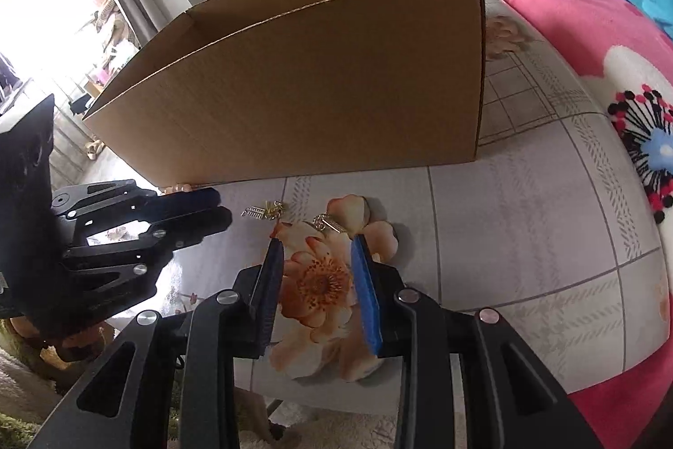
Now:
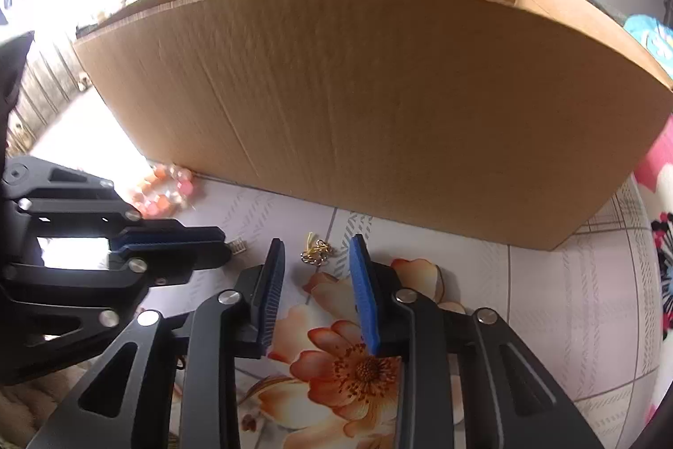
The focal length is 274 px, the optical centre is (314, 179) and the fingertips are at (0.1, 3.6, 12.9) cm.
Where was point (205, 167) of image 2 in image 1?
[197, 178]
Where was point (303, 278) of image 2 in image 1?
[269, 231]
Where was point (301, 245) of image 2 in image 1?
[265, 209]
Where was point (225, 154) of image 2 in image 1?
[202, 164]
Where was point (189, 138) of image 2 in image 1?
[181, 160]
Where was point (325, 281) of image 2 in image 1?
[283, 227]
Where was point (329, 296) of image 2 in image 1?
[287, 237]
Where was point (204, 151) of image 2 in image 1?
[193, 167]
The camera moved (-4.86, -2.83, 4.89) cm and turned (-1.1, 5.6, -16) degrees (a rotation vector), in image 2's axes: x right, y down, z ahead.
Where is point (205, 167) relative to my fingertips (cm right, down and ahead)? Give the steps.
Match in image 1: (197, 178)
Lens distortion: too large to triangulate
Depth: about 15.9 cm
Right of the camera: about -6.7 cm
Down from the camera: about -0.8 cm
From the fingertips = (right, down, depth) - fingertips = (-6.7, -0.8, 15.9) - (0.1, 3.6, 12.9) = (-6.8, -4.4, 3.0) cm
Between the fingers? no
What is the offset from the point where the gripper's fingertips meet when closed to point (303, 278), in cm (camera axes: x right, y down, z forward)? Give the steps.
Match in image 1: (269, 231)
Lens distortion: small
Without the rotation = (269, 231) rotated by (1.1, -5.6, 16) degrees = (229, 208)
Shift in x = 229 - 303 = -74 px
Pixels from centre = 229 - 314 = -85 px
Depth = (focal length * move right - pixels from centre * move ahead) / shift = (274 * (-4.86) - (-85) * 4.89) / (-74) = (-1331.64 - (-415.65)) / (-74) = -915.99 / (-74) = 12.4 cm
Right of the camera: about -0.6 cm
Down from the camera: about 4.7 cm
From the fingertips = (right, down, depth) - fingertips = (-0.6, 4.7, 12.4) - (0.1, 3.6, 12.9) = (-0.7, 1.1, -0.5) cm
Between the fingers? yes
